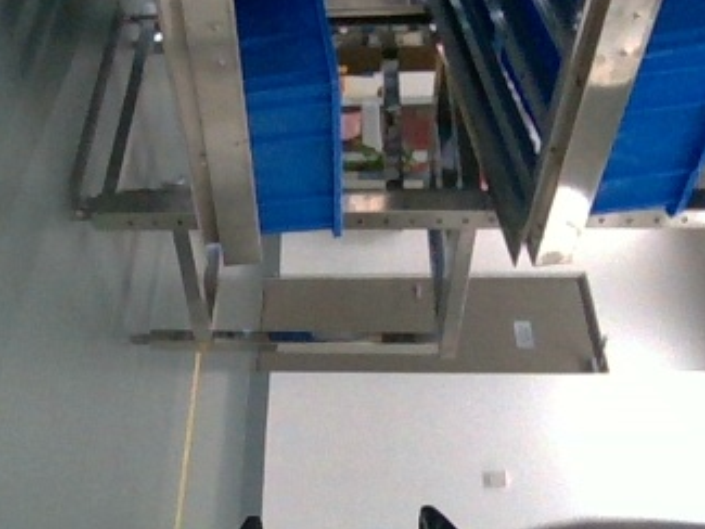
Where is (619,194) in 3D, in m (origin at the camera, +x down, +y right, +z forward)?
(-0.106, 0.409, 1.421)

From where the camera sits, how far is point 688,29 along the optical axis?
3.953 ft

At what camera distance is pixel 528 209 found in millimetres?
1505

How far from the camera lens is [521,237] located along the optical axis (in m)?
1.531

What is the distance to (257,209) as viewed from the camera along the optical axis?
1.556m

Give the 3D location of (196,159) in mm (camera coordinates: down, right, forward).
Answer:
(-171, -257, 1437)

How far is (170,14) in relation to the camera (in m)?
1.228

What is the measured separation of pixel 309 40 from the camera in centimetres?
147.6

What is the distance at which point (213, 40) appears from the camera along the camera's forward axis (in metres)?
1.253

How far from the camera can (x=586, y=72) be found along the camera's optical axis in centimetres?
114.6

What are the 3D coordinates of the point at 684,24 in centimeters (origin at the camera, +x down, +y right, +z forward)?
(-30.7, 42.4, 121.0)

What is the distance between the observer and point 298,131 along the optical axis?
4.843ft
